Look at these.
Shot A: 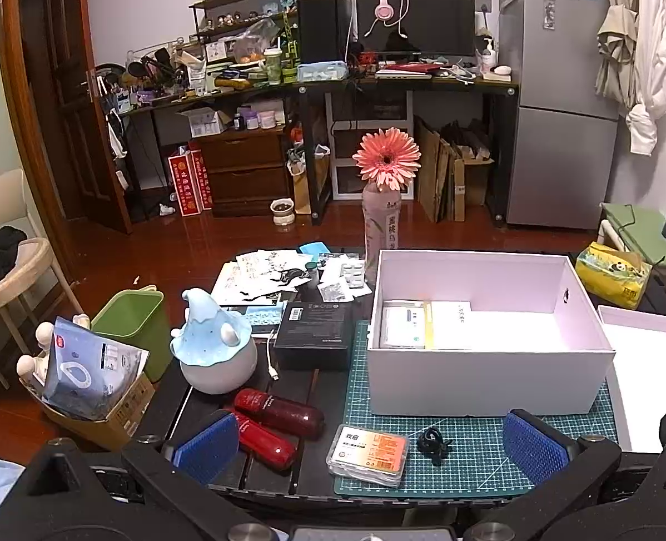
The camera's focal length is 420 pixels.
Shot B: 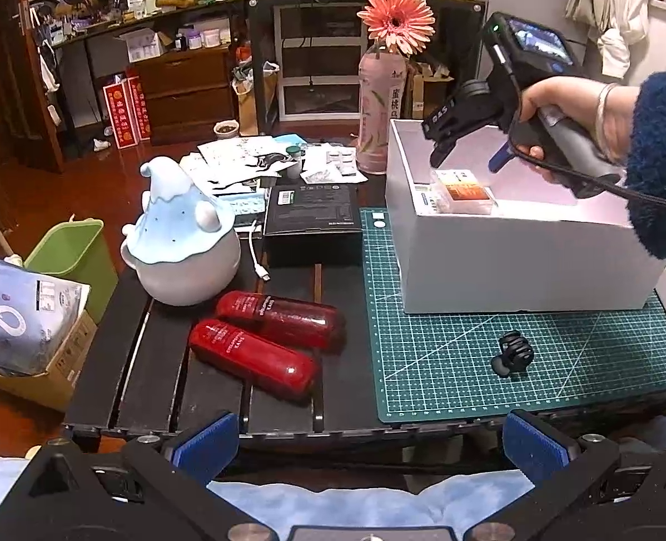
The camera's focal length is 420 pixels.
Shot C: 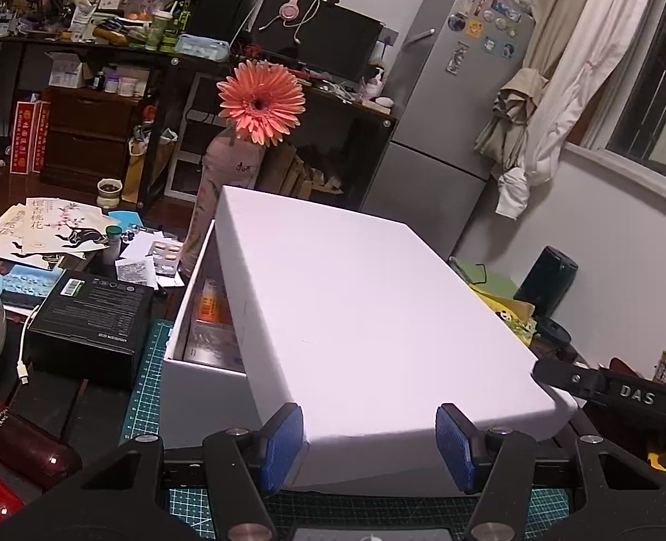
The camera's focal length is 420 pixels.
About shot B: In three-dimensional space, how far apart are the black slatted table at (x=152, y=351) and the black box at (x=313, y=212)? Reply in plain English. Straight line: 21.9 cm.
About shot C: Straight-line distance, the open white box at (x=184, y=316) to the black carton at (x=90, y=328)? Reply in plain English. Estimated: 11.3 cm.
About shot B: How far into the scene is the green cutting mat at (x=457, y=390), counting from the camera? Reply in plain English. Close to 32.3 cm.
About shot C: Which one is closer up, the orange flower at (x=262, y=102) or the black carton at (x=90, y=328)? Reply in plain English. The black carton is in front.
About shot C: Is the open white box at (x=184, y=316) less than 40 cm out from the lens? Yes
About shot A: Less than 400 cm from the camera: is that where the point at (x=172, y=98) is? Yes
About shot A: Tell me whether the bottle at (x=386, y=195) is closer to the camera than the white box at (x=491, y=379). No
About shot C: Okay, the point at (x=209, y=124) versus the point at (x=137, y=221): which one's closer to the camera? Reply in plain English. The point at (x=137, y=221) is closer.
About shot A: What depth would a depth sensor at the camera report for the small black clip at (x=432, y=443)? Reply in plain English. Somewhere near 42.2 cm.
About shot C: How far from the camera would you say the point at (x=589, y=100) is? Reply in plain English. About 129.2 cm.
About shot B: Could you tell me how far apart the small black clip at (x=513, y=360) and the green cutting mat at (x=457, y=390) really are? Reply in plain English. That's roughly 5.4 cm.
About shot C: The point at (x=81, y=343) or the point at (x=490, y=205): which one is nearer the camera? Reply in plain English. The point at (x=81, y=343), it seems.
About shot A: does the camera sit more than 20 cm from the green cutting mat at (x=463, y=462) Yes
